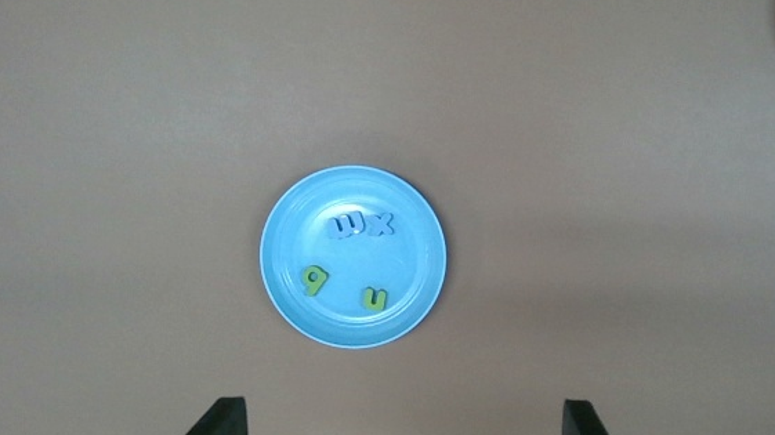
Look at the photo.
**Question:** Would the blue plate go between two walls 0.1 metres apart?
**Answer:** No.

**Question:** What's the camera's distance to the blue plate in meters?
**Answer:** From the lens, the blue plate is about 0.594 metres away.

